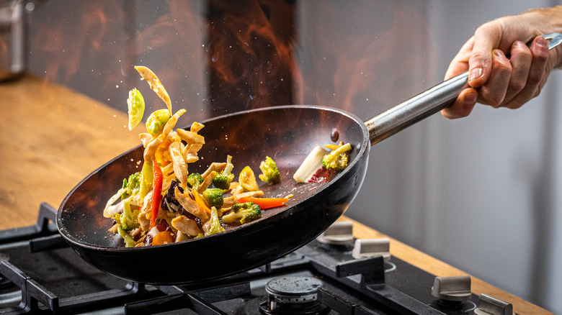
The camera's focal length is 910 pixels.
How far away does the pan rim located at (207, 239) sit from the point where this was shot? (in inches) 28 in
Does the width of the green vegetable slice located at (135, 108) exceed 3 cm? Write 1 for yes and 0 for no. 0
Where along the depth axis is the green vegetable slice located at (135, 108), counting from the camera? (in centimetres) 85 cm
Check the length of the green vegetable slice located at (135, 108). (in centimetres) 4 cm
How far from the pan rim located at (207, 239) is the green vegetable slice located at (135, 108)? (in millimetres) 189 mm
